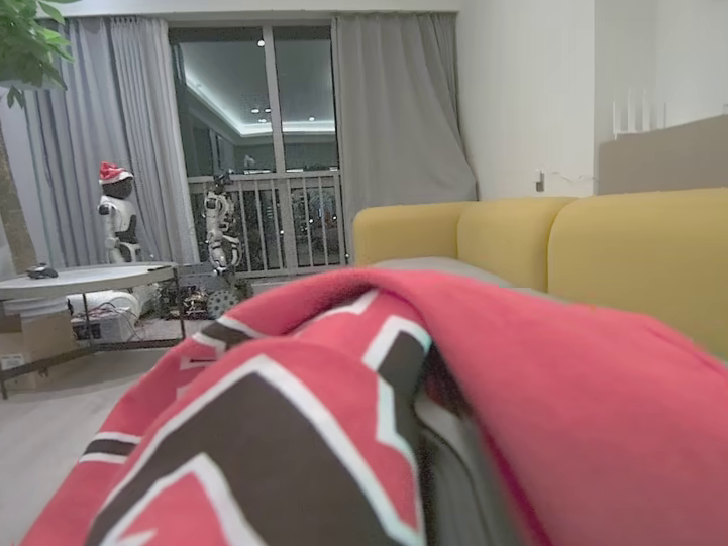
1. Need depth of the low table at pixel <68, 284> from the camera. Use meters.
Approximately 2.054 meters.
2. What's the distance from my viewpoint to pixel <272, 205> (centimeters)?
Pixel <272, 205> sits about 394.5 centimeters away.
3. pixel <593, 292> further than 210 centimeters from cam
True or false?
false
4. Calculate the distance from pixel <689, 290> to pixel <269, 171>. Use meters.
Straight line: 3.374 meters.
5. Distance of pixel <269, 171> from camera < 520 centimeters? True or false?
true
